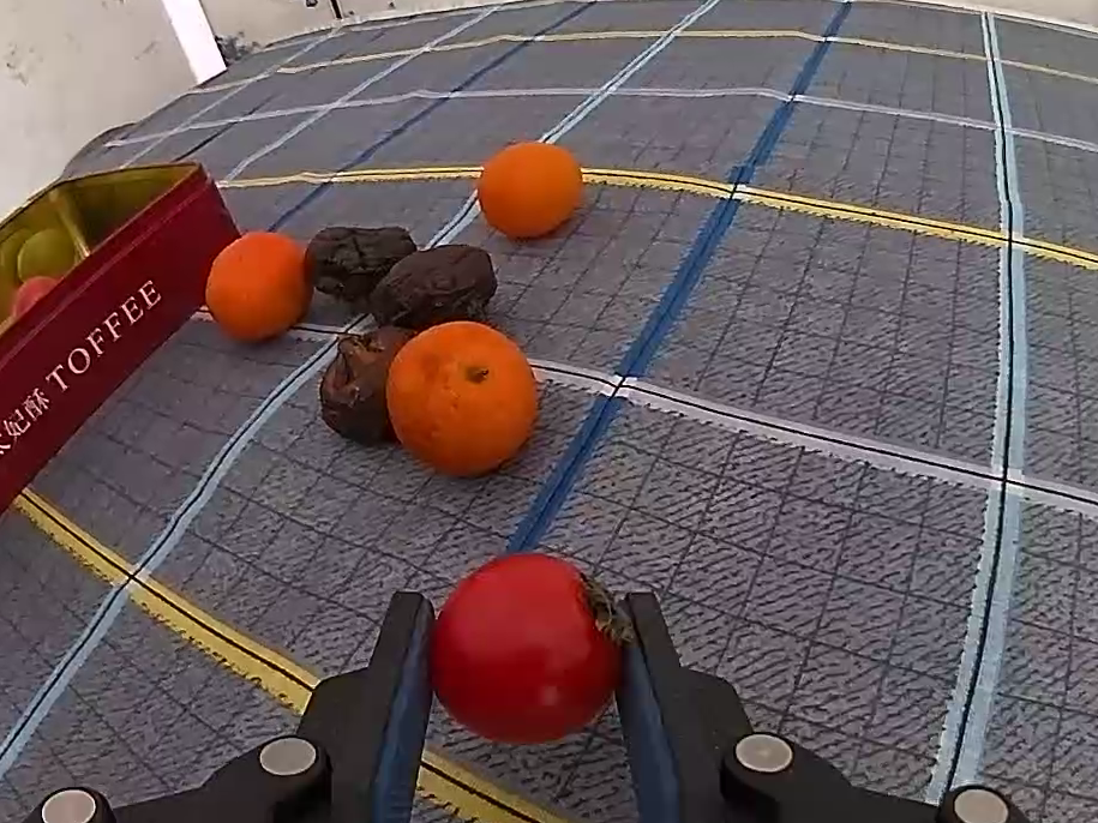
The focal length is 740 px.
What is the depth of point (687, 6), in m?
0.473
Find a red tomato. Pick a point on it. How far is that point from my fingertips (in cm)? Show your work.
Where the fingertips would meet: at (526, 628), depth ~ 12.9 cm
Red tomato: at (522, 637), depth ~ 10.6 cm
Ahead = object depth - fingertip depth = 10.6 - 12.9 = -2.3 cm
Right of the fingertips ~ -0.1 cm
Down from the fingertips ~ -0.5 cm
Distance = sqrt(ahead**2 + right**2 + down**2) = sqrt((-2.3)**2 + (-0.1)**2 + (-0.5)**2) = 2.4 cm
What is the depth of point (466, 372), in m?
0.172
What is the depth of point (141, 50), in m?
1.572
